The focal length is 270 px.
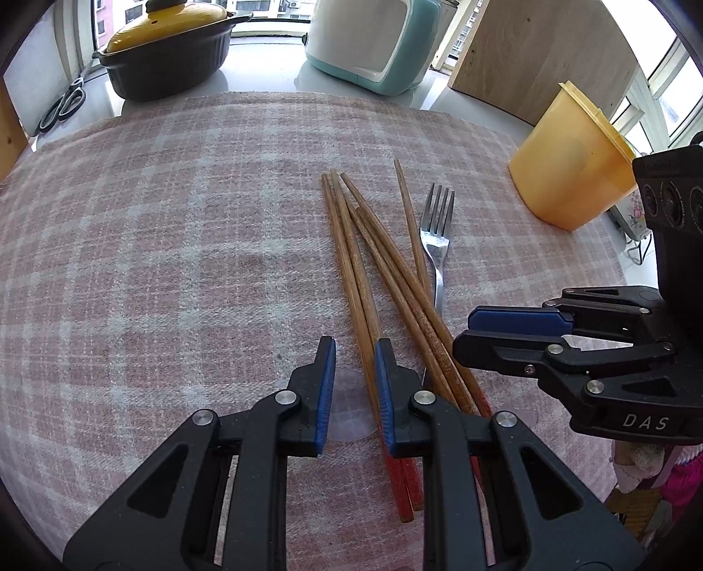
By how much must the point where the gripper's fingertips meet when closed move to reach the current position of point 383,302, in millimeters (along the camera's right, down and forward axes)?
(18, -20, 26)

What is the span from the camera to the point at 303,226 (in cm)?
16.4

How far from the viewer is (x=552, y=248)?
0.777 feet

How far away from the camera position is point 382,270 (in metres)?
0.16

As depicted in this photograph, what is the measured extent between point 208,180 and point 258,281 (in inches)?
3.39

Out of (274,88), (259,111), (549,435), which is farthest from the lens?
(274,88)

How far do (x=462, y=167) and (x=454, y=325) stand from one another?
0.17 meters

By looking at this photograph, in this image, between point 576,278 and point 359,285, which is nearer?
point 359,285

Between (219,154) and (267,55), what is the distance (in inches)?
9.44

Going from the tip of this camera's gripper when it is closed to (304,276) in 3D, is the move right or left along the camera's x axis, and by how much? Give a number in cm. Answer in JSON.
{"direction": "left", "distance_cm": 2.7}

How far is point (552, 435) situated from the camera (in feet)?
0.48

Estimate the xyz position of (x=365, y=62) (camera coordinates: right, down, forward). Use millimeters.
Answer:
(14, -237, 229)

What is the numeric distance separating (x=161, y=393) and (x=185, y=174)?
0.477 feet

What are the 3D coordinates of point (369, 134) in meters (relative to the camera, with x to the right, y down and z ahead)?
(0.016, -0.129, 0.221)

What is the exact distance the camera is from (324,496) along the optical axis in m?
0.10

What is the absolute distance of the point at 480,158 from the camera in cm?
26.1

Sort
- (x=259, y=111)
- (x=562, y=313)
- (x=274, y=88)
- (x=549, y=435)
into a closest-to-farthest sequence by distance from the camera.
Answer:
1. (x=562, y=313)
2. (x=549, y=435)
3. (x=259, y=111)
4. (x=274, y=88)

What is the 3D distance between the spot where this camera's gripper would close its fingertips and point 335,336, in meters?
0.01

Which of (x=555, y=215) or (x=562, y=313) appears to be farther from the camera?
(x=555, y=215)

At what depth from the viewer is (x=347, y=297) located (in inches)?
5.94

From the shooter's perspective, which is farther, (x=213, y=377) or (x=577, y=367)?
(x=213, y=377)

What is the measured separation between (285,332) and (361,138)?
0.580 feet

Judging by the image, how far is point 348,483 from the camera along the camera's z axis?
109mm

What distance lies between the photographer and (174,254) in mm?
133

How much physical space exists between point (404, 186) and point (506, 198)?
0.13m

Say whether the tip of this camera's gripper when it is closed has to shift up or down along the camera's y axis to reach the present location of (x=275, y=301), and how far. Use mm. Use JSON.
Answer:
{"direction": "up", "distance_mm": 22}

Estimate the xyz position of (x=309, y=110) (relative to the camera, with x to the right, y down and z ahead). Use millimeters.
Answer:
(-41, -157, 218)
